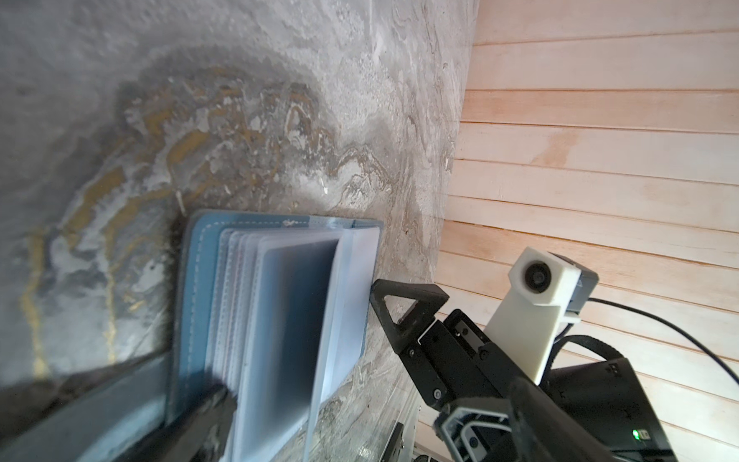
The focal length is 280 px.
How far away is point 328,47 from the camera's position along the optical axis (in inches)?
5.11

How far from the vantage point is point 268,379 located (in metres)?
0.11

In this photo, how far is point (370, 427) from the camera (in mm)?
311

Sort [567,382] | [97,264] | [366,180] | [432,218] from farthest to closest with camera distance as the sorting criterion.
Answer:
[432,218], [567,382], [366,180], [97,264]

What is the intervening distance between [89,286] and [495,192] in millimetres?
594

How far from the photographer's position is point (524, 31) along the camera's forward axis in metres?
0.50

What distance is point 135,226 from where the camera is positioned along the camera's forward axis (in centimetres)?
7.2

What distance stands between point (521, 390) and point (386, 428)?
36.6cm

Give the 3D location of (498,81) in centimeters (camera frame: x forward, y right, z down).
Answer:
(52.8, 24.0, -25.8)

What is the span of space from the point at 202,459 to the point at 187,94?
9.7 cm

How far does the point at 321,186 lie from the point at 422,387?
168 millimetres

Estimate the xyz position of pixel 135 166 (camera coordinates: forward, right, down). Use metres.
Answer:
(0.069, -0.058, -0.015)

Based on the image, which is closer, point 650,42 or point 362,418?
point 362,418

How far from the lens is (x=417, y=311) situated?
9.60 inches

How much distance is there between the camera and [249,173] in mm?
101

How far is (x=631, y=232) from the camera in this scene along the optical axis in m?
0.49

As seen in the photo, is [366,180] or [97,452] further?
[366,180]

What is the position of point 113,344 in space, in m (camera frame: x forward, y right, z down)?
(0.071, -0.066, 0.027)

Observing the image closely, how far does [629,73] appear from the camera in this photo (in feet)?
1.50

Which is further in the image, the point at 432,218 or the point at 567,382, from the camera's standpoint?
the point at 432,218

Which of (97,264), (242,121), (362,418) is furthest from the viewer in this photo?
(362,418)

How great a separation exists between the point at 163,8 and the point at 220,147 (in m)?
0.03

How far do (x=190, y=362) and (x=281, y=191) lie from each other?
0.212 feet
